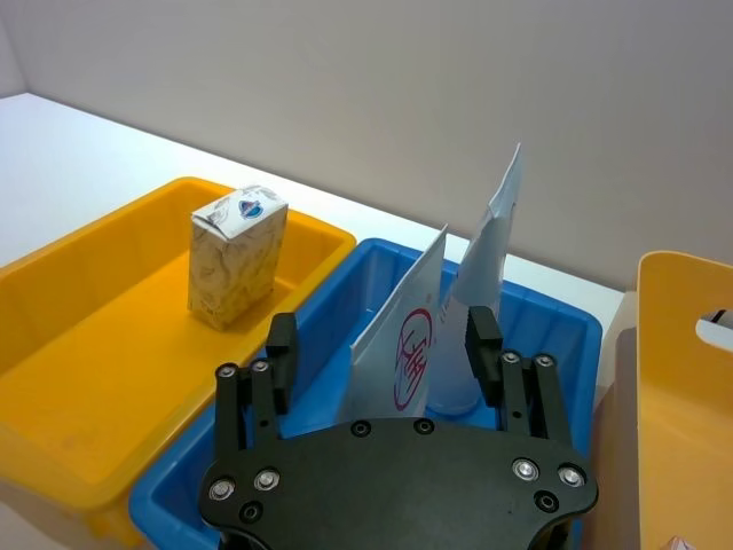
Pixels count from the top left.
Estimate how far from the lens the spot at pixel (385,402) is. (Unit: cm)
16.0
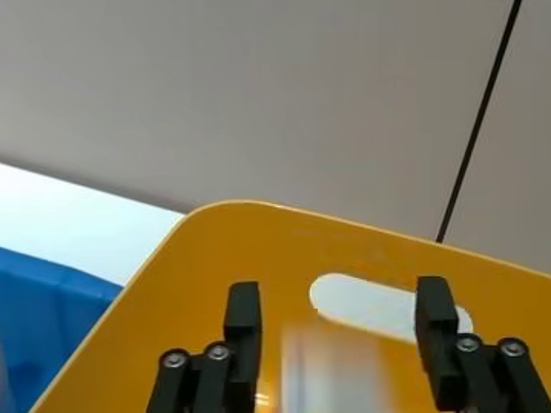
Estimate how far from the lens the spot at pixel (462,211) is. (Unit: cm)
39.0
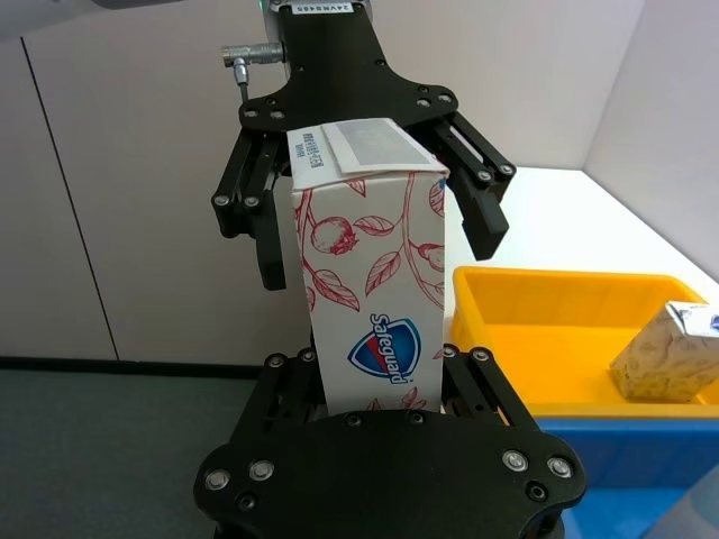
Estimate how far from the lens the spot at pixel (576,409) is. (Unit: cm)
28.4
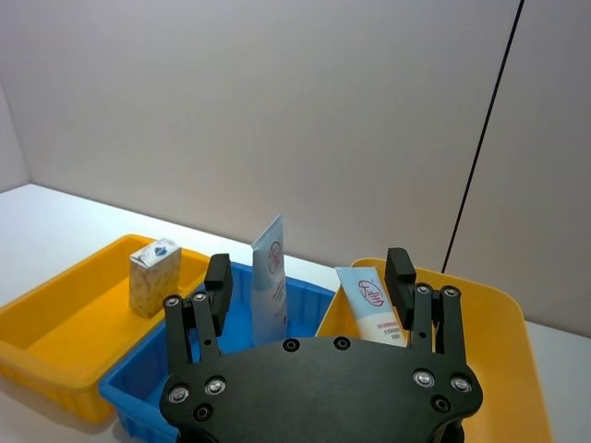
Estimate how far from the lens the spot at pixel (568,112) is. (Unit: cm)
43.2
